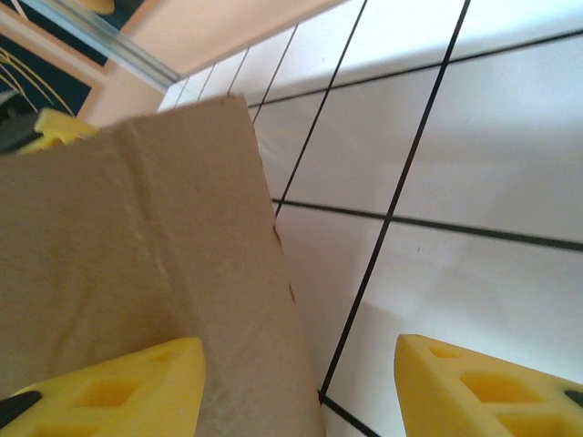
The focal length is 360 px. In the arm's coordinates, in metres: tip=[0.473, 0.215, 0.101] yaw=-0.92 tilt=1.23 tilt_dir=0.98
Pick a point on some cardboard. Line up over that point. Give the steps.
Cardboard: pixel (140, 241)
Spot straight below the gripper: (443, 399)
Offset right in the picture ≈ -0.007 m
Offset up in the picture ≈ 0.018 m
Picture right, in the arm's axes = (cos(yaw), sin(yaw)) = (cos(-0.92), sin(-0.92)) = (0.606, -0.796)
Picture up, in the arm's axes = (-sin(yaw), cos(yaw)) = (0.796, 0.606)
Move = offset right × picture right + offset up × picture up = -0.007 × (0.606, -0.796) + 0.018 × (0.796, 0.606) = (0.010, 0.016) m
Goal = tip + move = (0.473, 0.215) + (0.010, 0.016) = (0.483, 0.231) m
Distance to move = √(0.010² + 0.016²) = 0.019 m
Lined up before moving (within 0.02 m)? 0.019 < 0.02, so yes
